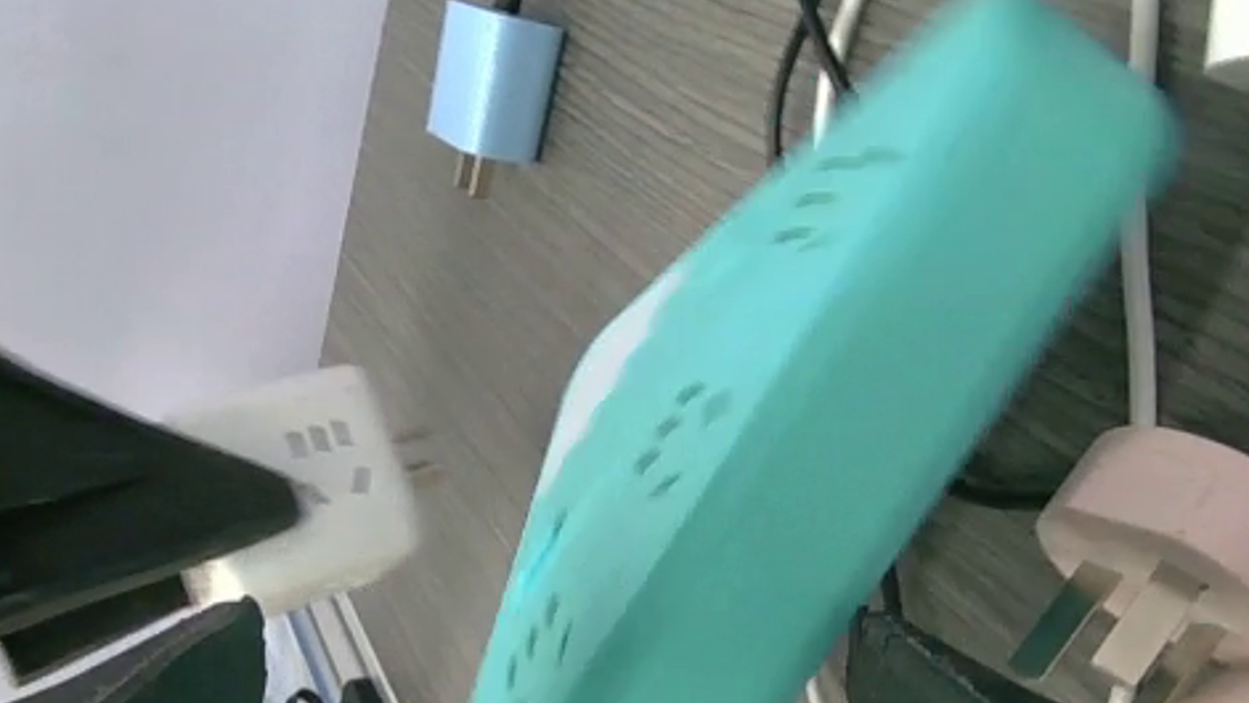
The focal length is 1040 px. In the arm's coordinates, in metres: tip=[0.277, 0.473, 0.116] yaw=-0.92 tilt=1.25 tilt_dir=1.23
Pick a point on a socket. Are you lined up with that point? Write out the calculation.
Socket: at (802, 454)
Where the gripper would land if lowered straight down: (976, 614)
Error right in the image ≈ 0.039 m, ignoring height (the point only appears left of the landing spot because of the viewpoint)
Error up in the image ≈ 0.023 m
Image right, in the arm's axes = (cos(yaw), sin(yaw)) = (cos(-0.92), sin(-0.92)) = (0.606, -0.796)
Image up, in the arm's axes = (-sin(yaw), cos(yaw)) = (0.796, 0.606)
Move = error right × image right + error up × image up = 0.039 × (0.606, -0.796) + 0.023 × (0.796, 0.606) = (0.042, -0.017) m
Goal = tip + move = (0.277, 0.473) + (0.042, -0.017) = (0.319, 0.456) m
Distance to move = √(0.042² + (-0.017)²) = 0.045 m
Lined up (within 0.02 m)? 0.045 ≥ 0.02, so no
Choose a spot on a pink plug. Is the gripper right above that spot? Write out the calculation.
Pink plug: at (1173, 561)
Where the gripper would land if lowered straight down: (976, 614)
Error right in the image ≈ 0.055 m
Error up in the image ≈ 0.011 m
Image right, in the arm's axes = (cos(yaw), sin(yaw)) = (cos(-0.92), sin(-0.92)) = (0.606, -0.796)
Image up, in the arm's axes = (-sin(yaw), cos(yaw)) = (0.796, 0.606)
Move = error right × image right + error up × image up = 0.055 × (0.606, -0.796) + 0.011 × (0.796, 0.606) = (0.042, -0.037) m
Goal = tip + move = (0.277, 0.473) + (0.042, -0.037) = (0.319, 0.436) m
Distance to move = √(0.042² + (-0.037)²) = 0.056 m
Lined up (within 0.02 m)? 0.056 ≥ 0.02, so no
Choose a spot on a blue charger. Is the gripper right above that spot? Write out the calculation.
Blue charger: at (499, 88)
Where the gripper would land if lowered straight down: (976, 614)
Error right in the image ≈ -0.148 m
Error up in the image ≈ 0.154 m
Image right, in the arm's axes = (cos(yaw), sin(yaw)) = (cos(-0.92), sin(-0.92)) = (0.606, -0.796)
Image up, in the arm's axes = (-sin(yaw), cos(yaw)) = (0.796, 0.606)
Move = error right × image right + error up × image up = -0.148 × (0.606, -0.796) + 0.154 × (0.796, 0.606) = (0.033, 0.211) m
Goal = tip + move = (0.277, 0.473) + (0.033, 0.211) = (0.310, 0.684) m
Distance to move = √(0.033² + 0.211²) = 0.214 m
Lined up (within 0.02 m)? 0.214 ≥ 0.02, so no
